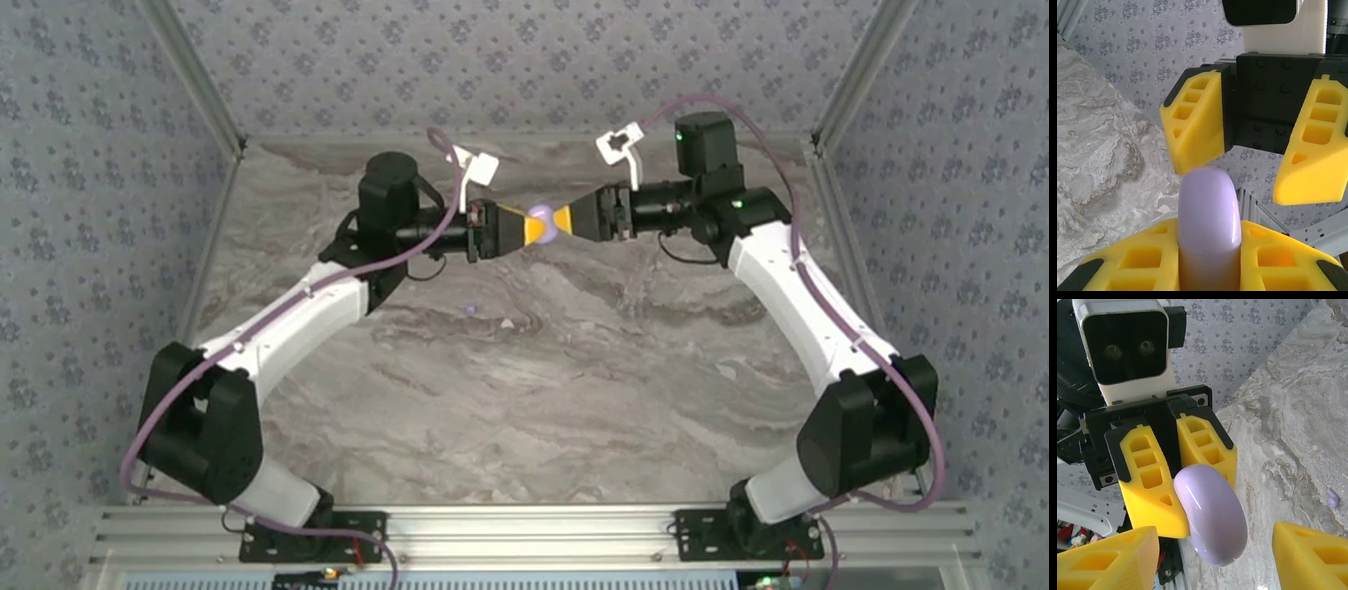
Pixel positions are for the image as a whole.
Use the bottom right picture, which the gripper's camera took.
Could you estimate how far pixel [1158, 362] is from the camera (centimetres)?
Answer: 14.0
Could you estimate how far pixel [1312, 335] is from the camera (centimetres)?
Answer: 59.9
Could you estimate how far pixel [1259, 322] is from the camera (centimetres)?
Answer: 70.1
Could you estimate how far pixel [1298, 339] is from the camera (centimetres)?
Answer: 63.9
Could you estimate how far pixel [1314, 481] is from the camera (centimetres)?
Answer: 39.9
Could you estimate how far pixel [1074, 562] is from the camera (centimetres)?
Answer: 6.7
